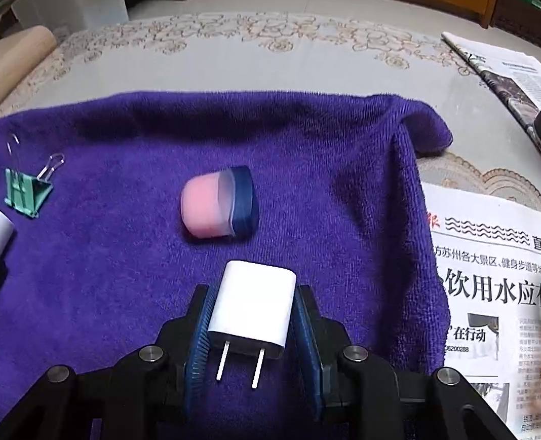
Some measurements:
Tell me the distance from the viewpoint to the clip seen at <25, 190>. Around 0.155 meters
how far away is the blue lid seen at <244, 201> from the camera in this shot Around 0.138 meters
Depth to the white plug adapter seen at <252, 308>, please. Around 0.104 meters
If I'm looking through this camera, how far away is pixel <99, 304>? Around 0.132 meters
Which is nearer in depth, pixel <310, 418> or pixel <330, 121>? Pixel <310, 418>
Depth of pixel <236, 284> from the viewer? Around 0.108 meters
